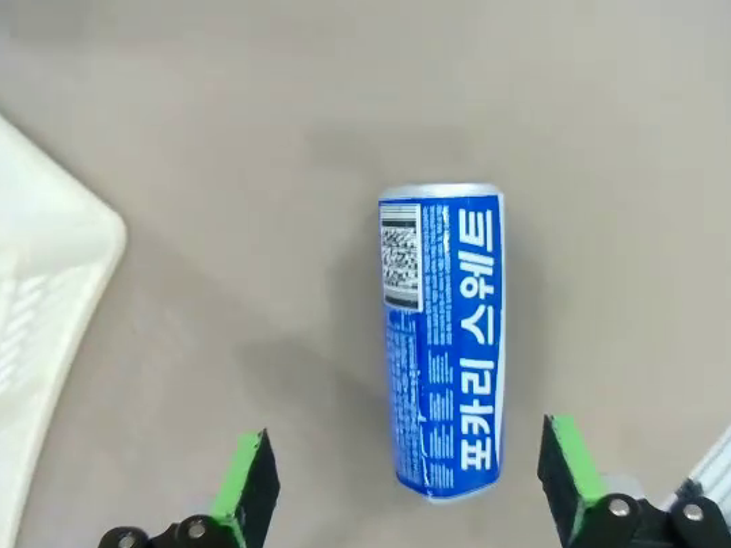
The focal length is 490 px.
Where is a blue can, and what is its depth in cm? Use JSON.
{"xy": [442, 341], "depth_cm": 18.5}
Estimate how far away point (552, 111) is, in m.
0.213
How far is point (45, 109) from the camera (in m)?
0.214
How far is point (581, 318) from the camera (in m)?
0.234
